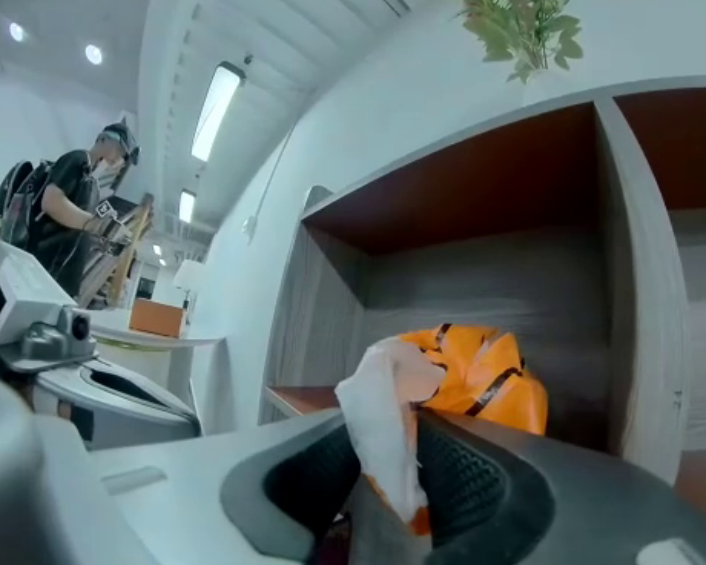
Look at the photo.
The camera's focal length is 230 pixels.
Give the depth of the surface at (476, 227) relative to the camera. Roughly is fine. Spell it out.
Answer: Twenty-two centimetres
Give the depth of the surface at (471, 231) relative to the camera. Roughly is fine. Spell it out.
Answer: Twenty-three centimetres
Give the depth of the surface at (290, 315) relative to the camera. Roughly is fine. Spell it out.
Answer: Twenty-eight centimetres
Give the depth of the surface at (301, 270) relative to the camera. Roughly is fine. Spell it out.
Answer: Twenty-nine centimetres
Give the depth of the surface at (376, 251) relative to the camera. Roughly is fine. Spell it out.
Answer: Thirty-four centimetres
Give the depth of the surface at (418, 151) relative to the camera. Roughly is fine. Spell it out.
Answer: Sixteen centimetres
